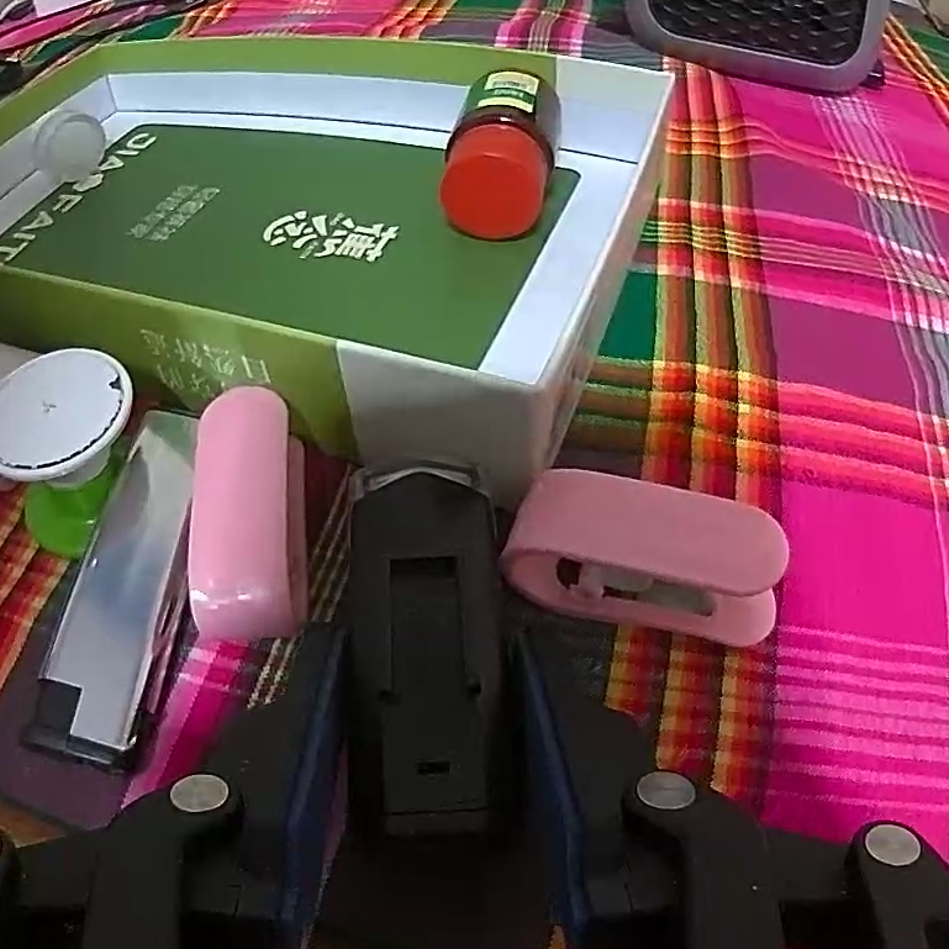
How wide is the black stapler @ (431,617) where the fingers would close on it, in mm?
Looks like 24 millimetres.
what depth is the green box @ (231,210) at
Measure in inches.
About 8.9 inches from the camera.
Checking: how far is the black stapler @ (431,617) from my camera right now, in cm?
It's roughly 11.7 centimetres from the lens.
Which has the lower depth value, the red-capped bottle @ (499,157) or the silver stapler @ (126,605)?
It's the silver stapler.
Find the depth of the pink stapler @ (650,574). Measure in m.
Around 0.115 metres.
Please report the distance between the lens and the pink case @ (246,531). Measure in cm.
12.6 centimetres.
